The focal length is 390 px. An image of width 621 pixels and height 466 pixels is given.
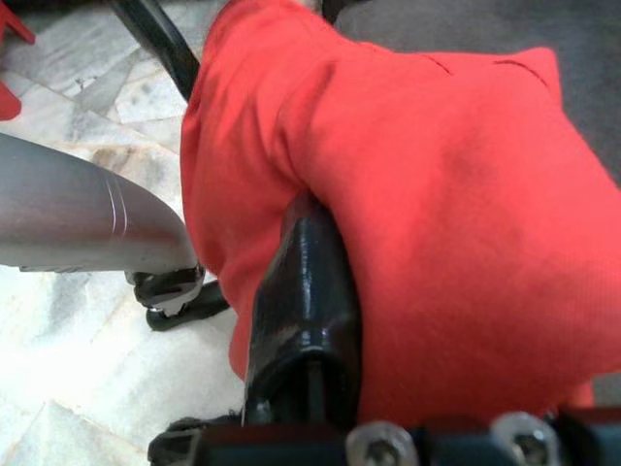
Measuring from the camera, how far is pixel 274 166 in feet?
0.333

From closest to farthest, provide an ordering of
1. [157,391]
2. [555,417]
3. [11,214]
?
[555,417], [11,214], [157,391]

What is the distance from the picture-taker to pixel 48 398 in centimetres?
73.7

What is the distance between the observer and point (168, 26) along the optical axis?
0.677 ft

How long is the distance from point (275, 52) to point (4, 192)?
0.214m

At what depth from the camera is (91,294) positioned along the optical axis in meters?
0.829

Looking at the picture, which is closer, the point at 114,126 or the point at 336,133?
the point at 336,133

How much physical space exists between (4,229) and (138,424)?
58.9cm

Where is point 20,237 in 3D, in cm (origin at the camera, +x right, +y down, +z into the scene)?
(-19.7, 0.9, 26.5)

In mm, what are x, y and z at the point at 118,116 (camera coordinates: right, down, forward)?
(-519, -294, 1058)

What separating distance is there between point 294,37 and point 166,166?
0.908 m

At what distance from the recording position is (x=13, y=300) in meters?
0.832

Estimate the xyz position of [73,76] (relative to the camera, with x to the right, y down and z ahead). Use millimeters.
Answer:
(-693, -436, 1140)

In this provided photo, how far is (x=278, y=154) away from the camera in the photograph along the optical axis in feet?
0.315

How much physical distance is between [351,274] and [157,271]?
1.382ft

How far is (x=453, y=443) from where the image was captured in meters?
0.056

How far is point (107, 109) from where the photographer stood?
1.073m

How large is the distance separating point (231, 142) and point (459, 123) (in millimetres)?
75

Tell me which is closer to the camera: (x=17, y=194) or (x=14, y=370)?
(x=17, y=194)

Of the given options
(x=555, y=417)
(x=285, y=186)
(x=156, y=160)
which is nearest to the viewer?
(x=555, y=417)

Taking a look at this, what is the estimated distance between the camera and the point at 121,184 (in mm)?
351

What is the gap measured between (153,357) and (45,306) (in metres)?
0.278

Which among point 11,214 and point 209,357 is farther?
point 209,357
